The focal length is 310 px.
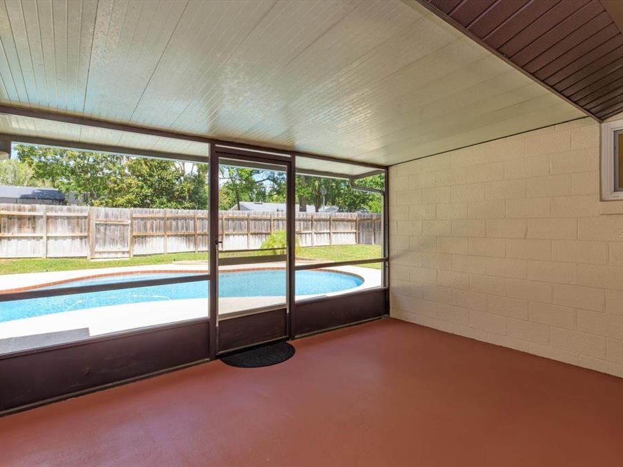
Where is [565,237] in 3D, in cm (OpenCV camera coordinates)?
(259, 4, 315)

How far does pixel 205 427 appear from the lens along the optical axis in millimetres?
2143

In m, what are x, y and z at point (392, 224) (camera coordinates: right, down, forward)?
(1.29, -0.14, 4.93)

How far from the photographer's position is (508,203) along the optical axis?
357 centimetres

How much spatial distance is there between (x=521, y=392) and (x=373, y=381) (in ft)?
4.05

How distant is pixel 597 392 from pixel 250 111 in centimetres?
377

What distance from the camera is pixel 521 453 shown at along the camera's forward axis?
74.3 inches

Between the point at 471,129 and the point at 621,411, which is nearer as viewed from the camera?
the point at 621,411

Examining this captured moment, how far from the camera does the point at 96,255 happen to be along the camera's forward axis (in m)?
3.25

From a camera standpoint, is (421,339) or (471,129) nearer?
(471,129)

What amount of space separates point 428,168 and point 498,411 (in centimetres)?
308

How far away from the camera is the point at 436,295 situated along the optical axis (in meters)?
4.31

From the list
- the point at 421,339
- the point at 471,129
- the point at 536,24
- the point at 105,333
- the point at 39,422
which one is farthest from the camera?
the point at 421,339

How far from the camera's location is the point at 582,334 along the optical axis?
3.06 meters

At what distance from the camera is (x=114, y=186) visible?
335 centimetres

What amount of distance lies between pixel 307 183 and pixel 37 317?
138 inches

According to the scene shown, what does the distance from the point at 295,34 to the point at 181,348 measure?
9.65ft

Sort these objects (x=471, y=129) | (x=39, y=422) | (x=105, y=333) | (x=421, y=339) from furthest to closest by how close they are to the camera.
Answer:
(x=421, y=339), (x=471, y=129), (x=105, y=333), (x=39, y=422)

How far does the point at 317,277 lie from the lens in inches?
179

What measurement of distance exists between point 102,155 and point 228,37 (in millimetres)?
2501

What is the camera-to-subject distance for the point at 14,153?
2.79m

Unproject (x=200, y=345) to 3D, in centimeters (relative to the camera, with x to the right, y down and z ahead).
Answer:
(-117, 118, 324)

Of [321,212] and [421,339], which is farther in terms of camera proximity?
[321,212]
